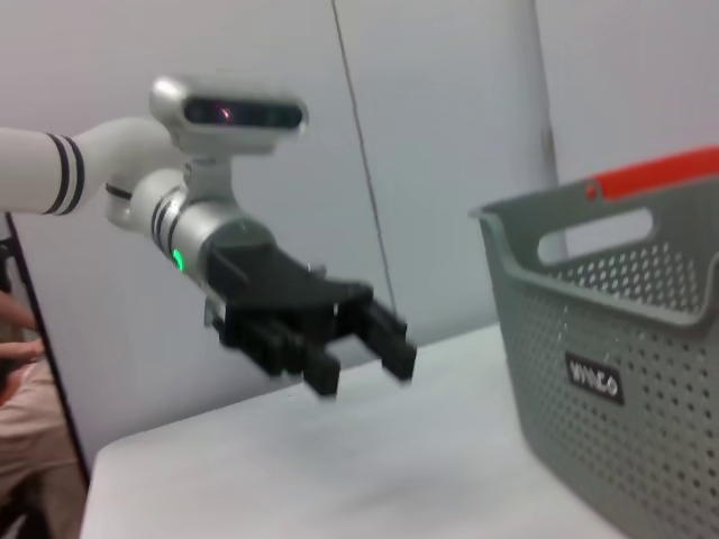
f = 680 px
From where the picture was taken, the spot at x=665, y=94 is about 28 in away.
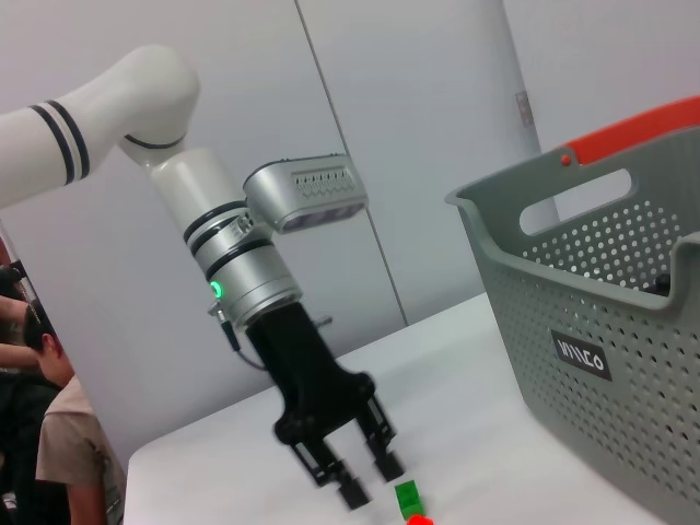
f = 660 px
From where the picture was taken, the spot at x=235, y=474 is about 25 in away.
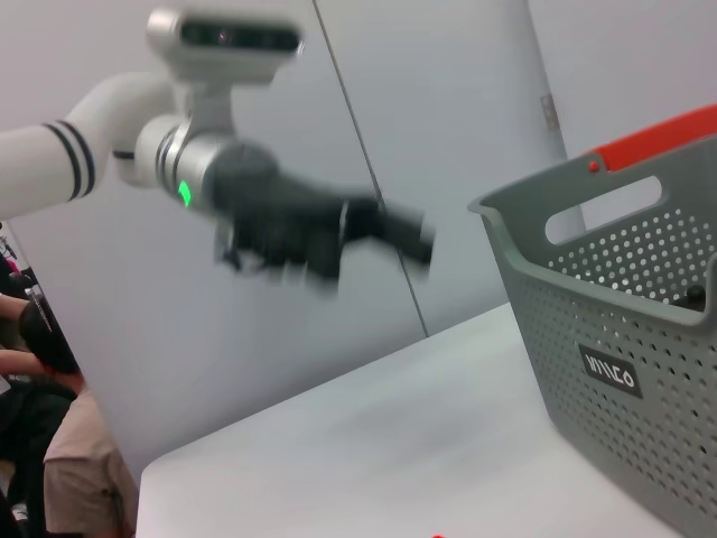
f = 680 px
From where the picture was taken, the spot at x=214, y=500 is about 25 in away.
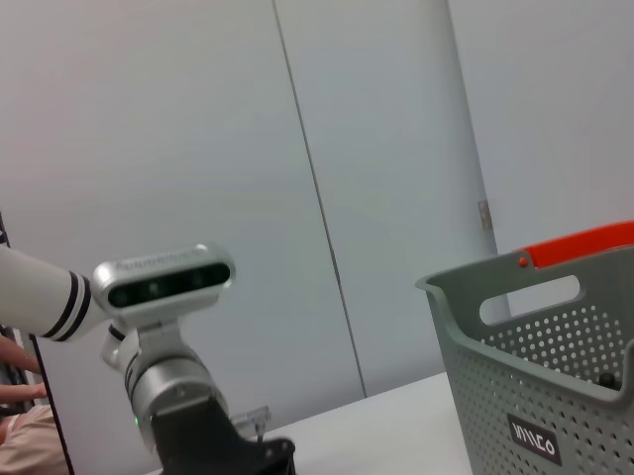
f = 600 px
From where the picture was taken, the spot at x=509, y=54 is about 31 in away.
